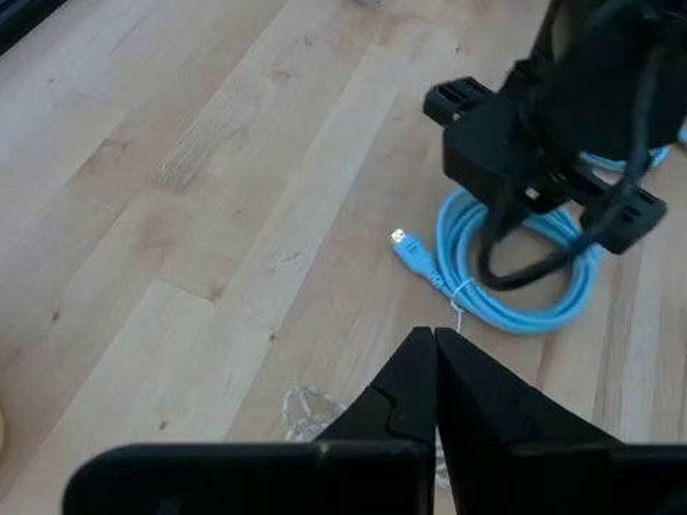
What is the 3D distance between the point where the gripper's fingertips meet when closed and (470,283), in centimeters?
24.3

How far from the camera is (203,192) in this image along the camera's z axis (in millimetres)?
367

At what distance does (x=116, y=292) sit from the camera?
1.070 ft

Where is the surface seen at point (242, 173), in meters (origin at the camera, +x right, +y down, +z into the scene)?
(-0.079, -0.066, 0.378)

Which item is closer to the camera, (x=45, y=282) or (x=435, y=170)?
(x=45, y=282)

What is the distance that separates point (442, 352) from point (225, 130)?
1.145ft

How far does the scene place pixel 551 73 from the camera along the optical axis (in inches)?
8.30

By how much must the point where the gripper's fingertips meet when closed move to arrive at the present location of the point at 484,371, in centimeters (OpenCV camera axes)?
(0.4, 0.0, -2.9)

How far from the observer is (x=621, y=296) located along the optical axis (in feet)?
1.207

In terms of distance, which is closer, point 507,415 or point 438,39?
point 507,415

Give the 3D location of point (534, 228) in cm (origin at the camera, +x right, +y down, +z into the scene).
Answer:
(16.2, -2.5, 38.0)

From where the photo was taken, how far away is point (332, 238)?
0.362 metres

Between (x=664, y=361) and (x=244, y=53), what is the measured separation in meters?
0.448

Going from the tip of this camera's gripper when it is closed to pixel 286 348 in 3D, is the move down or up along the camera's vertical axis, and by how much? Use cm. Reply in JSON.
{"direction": "down", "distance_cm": 4.2}

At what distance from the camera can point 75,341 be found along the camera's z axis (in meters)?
0.310

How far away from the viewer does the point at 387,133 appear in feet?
1.355

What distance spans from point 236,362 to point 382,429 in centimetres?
26.9

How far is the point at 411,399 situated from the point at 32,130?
16.00 inches

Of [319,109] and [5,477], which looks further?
[319,109]

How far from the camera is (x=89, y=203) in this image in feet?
1.155

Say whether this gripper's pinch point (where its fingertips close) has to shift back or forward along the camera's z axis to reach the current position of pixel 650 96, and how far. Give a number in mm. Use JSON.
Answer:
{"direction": "forward", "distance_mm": 87}

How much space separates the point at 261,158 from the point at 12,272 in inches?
7.36

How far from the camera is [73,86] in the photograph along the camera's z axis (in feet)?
1.294

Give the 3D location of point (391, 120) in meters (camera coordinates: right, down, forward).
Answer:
(0.044, -0.124, 0.420)

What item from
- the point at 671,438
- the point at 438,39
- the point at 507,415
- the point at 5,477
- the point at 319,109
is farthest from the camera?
the point at 438,39

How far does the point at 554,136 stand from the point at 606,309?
20.1cm

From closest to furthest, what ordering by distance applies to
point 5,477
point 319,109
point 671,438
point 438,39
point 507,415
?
point 507,415 < point 5,477 < point 671,438 < point 319,109 < point 438,39
